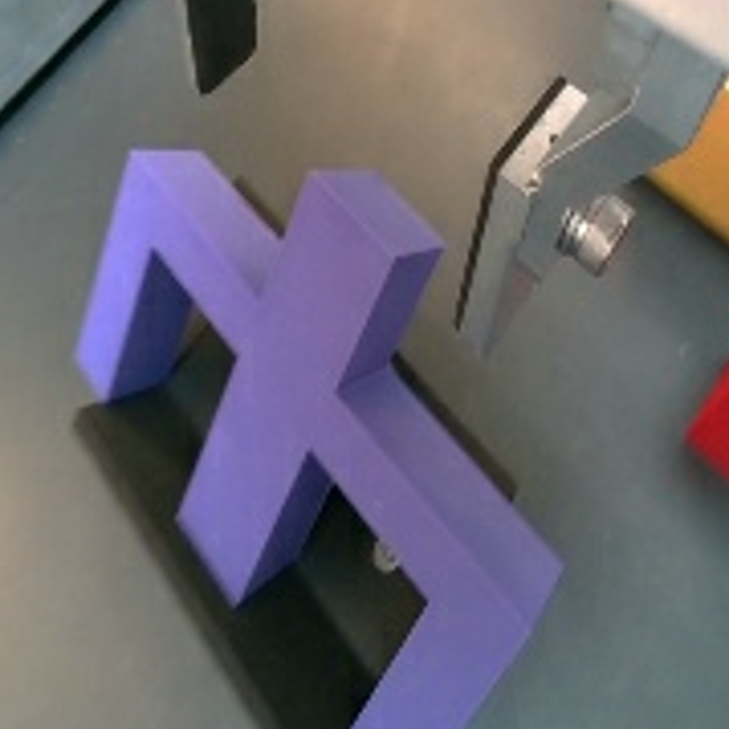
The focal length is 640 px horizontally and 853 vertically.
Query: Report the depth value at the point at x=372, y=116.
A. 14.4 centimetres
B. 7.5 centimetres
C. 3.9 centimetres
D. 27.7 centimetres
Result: D.
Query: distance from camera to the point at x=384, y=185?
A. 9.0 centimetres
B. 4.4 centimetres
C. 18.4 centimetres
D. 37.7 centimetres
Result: C.
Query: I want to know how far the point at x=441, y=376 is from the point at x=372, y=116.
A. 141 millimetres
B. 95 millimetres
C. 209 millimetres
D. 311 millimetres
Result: B.
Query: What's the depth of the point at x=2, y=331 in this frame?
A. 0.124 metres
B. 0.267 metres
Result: B.
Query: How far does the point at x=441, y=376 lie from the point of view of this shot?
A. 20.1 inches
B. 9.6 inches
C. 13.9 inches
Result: B.
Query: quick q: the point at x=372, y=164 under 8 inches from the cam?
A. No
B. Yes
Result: A.
